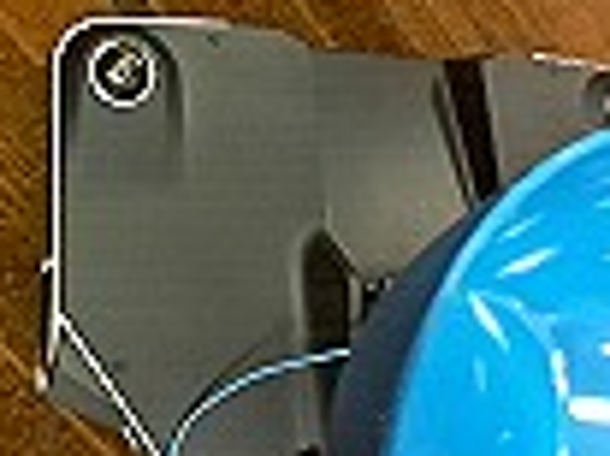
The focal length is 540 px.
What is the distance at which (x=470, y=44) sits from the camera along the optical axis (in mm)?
937

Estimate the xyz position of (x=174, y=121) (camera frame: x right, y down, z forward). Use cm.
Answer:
(-10.6, -8.6, 42.7)

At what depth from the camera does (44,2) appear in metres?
0.67

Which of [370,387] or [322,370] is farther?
[322,370]

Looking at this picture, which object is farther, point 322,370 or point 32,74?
point 32,74

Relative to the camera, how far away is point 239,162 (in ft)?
1.44

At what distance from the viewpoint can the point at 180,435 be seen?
367mm

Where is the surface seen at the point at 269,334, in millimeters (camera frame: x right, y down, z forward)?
(-28, 81, 406)

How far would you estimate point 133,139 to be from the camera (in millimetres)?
412

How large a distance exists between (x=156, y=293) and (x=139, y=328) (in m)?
0.03

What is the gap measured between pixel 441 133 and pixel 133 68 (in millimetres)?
320

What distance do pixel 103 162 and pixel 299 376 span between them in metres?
0.22

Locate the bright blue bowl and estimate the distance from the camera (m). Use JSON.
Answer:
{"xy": [571, 322], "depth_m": 0.188}

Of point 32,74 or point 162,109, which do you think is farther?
point 32,74

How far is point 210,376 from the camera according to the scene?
0.38 meters

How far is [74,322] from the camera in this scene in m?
0.36

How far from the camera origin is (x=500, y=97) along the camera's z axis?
1.898 feet

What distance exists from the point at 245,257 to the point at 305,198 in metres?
0.07
